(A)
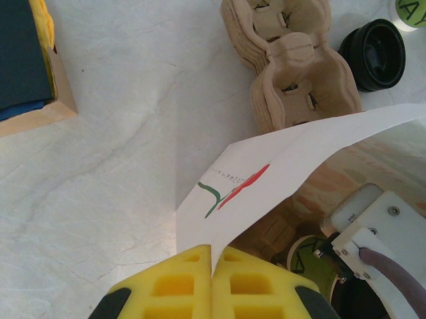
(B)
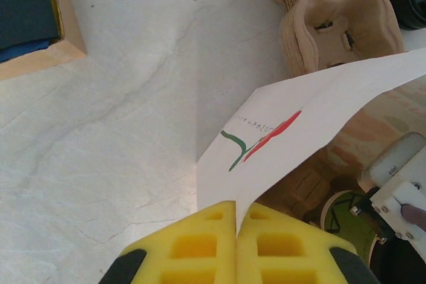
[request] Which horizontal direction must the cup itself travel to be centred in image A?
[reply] left
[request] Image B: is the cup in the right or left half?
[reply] right
